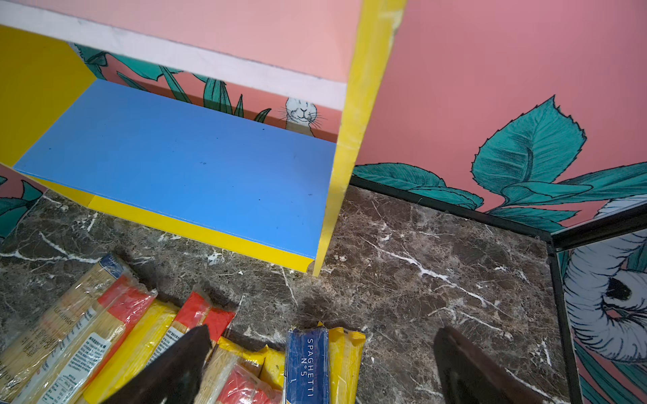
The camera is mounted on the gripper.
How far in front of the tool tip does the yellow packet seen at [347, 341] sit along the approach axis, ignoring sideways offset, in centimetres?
Approx. 19.7 centimetres.
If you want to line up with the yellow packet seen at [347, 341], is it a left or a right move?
Right.
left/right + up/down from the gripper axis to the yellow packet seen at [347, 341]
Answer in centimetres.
Right by 4.5 centimetres, down by 28.7 centimetres.
